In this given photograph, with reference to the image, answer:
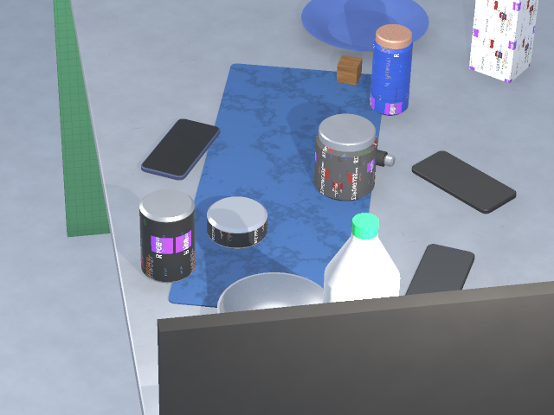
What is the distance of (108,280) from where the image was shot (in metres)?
3.723

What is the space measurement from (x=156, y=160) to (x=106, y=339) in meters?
1.008

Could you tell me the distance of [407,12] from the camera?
9.853 feet

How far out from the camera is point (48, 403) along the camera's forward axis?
3411mm

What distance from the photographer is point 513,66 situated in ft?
9.308

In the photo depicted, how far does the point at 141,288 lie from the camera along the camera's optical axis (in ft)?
7.881

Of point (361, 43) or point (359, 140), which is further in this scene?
point (361, 43)

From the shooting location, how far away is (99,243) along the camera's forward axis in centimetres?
382.7

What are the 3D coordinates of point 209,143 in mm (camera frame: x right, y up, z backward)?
(-102, 96, -2673)

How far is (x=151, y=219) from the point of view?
234.8 cm

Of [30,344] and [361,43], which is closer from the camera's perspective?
[361,43]

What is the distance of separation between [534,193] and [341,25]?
54.4cm

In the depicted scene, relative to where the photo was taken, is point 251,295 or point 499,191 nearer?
point 251,295

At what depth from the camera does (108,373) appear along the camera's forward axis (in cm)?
348.4

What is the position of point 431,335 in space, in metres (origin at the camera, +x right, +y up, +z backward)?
(0.159, -0.132, -1.828)

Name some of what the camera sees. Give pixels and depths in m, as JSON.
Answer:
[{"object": "jar", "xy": [345, 157], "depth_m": 2.522}, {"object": "block", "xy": [349, 70], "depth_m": 2.818}]

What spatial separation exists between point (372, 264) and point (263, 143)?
701mm

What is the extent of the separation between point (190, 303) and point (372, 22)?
806mm
